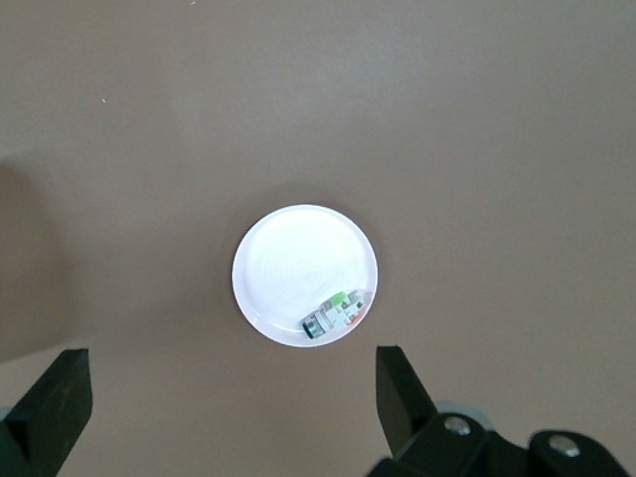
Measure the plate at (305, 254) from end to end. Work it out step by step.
True size ~ 18.5 cm
Opposite edges: (232, 276), (376, 276)
Size in the image = 376 - 232 = 144 px
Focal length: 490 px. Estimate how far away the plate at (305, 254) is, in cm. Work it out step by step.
Distance from the camera = focal length * true size / size in the image = 490 * 18.5 / 144 = 63.0 cm
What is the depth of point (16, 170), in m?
0.628
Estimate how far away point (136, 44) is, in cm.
61.3
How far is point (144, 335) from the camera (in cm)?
64.4
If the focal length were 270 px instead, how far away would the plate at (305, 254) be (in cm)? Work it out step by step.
Distance from the camera = focal length * true size / size in the image = 270 * 18.5 / 144 = 34.7 cm
